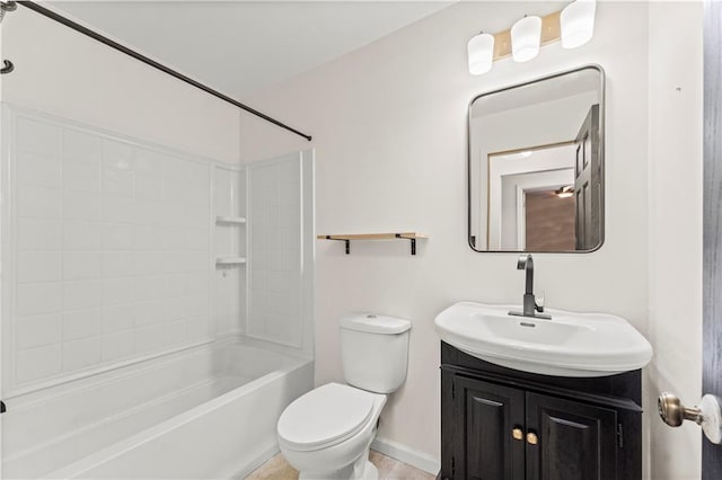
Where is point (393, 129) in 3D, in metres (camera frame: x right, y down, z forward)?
(0.18, -0.64, 1.83)

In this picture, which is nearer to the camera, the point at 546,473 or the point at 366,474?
the point at 546,473

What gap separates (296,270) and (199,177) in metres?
1.00

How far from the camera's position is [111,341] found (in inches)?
73.0

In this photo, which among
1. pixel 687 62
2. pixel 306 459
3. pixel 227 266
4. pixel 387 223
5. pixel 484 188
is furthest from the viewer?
pixel 227 266

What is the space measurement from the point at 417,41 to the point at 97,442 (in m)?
2.78

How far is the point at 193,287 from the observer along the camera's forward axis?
7.53ft

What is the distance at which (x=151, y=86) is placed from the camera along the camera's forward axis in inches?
82.7

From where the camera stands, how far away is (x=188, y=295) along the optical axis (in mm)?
2264

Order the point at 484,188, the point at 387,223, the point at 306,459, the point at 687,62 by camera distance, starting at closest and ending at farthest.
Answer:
the point at 687,62
the point at 306,459
the point at 484,188
the point at 387,223

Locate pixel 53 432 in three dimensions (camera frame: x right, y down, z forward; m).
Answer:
(-1.53, 0.96, 1.59)

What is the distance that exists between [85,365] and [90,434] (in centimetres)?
36

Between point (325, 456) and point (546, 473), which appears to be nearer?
point (546, 473)

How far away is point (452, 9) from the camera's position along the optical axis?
1.64 metres

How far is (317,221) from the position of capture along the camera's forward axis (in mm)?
2158

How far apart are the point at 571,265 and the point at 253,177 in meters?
2.22

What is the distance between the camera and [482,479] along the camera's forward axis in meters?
1.19

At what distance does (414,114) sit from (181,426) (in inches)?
75.4

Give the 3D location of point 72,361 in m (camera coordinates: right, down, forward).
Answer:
(-1.54, 0.65, 1.70)

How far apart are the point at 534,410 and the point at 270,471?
1429 millimetres

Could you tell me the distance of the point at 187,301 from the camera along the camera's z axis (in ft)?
7.40

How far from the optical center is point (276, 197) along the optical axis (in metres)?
2.39

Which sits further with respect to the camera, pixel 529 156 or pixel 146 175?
pixel 146 175
